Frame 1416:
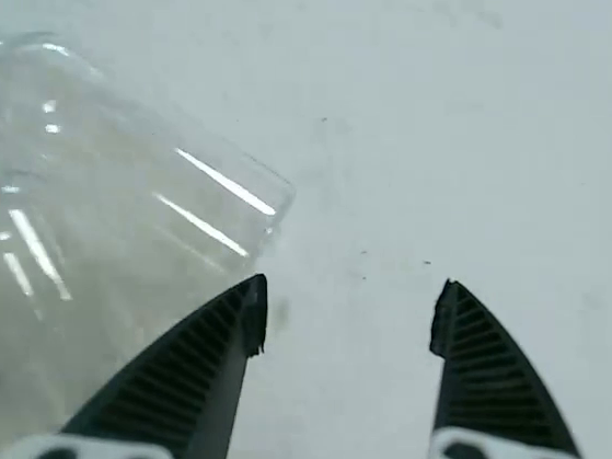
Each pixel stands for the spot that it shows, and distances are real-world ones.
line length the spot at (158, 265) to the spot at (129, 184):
3.3 centimetres
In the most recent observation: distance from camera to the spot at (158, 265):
18.3 centimetres
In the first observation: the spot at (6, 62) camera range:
18.0 centimetres
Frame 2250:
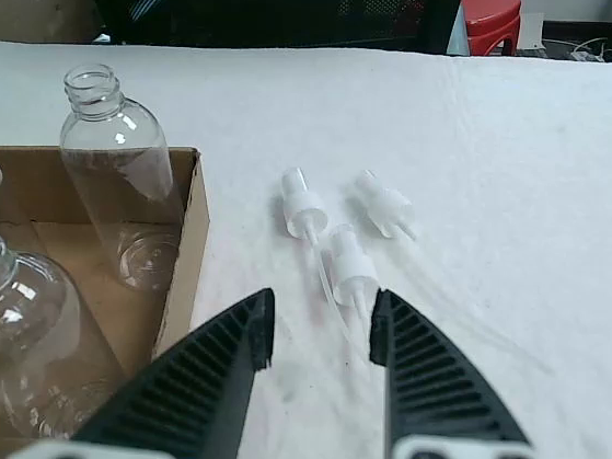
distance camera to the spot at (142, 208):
21.8 centimetres
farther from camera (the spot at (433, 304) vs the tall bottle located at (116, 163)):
the spot at (433, 304)
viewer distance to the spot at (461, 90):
40.8 centimetres
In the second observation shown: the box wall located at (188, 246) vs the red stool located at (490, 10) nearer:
the box wall
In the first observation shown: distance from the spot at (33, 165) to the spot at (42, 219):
2.0 centimetres
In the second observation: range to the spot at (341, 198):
31.5 centimetres
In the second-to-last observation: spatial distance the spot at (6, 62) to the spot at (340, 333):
16.2 centimetres
